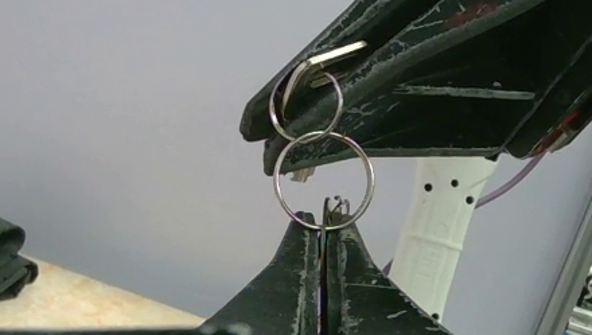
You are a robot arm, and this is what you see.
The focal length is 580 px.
[request] What's the camera depth reading for pixel x=156, y=203?
1) 139.9cm
2) 82.9cm
3) 49.2cm
[reply] 2) 82.9cm
[request] Identify whichever of pixel x=585, y=100 and pixel x=494, y=293 lies farther from the camera.
1) pixel x=494, y=293
2) pixel x=585, y=100
[reply] 1) pixel x=494, y=293
[request] Estimate the distance from the camera to pixel x=229, y=11.
1) 78.2cm
2) 140.0cm
[reply] 1) 78.2cm
[request] How do pixel x=355, y=74 and pixel x=245, y=245 compare, which is closer to the camera?
1) pixel x=355, y=74
2) pixel x=245, y=245
[reply] 1) pixel x=355, y=74
[request] What distance is pixel x=275, y=112 from the camera at?
1) 25.5cm
2) 4.3cm
3) 7.8cm
4) 14.1cm
[reply] 4) 14.1cm
[request] Compute the norm of the vector from pixel x=355, y=74 to pixel x=156, y=203.
1) 72.7cm
2) 111.0cm
3) 47.6cm
4) 31.2cm
[reply] 1) 72.7cm
